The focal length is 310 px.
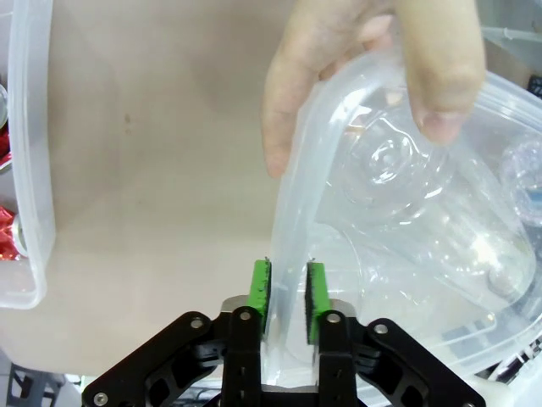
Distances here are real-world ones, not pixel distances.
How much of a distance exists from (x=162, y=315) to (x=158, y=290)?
45 mm

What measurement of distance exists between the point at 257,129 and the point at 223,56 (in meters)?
0.087

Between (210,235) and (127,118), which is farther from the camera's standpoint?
(210,235)

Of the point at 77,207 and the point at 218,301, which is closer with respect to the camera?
the point at 77,207

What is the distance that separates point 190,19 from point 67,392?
218.4 cm

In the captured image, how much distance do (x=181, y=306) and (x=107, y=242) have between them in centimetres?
13.7

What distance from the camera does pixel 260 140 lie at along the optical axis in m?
0.330

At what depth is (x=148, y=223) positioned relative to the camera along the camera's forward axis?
0.329 metres

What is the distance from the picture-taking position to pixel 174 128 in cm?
29.4

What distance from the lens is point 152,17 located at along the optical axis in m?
0.236

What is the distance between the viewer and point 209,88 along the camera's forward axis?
0.944 ft

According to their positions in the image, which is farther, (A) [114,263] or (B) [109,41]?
(A) [114,263]

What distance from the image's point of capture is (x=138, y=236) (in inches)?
13.03

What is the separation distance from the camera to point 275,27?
279 mm

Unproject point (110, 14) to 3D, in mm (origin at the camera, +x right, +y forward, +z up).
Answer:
(-144, 221, 182)

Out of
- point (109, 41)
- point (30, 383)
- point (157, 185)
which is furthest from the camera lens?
point (30, 383)

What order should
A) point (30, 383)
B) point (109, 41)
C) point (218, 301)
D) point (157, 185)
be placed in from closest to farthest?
point (109, 41) < point (157, 185) < point (218, 301) < point (30, 383)

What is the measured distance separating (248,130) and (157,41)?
0.133m

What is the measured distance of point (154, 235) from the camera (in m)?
0.338

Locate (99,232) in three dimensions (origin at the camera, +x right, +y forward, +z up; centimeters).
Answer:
(-18.6, 31.3, -2.6)

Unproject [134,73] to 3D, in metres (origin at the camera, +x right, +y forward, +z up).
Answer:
(-0.124, 0.255, 0.130)

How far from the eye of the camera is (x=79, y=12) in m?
0.207

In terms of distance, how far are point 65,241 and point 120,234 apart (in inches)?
2.72
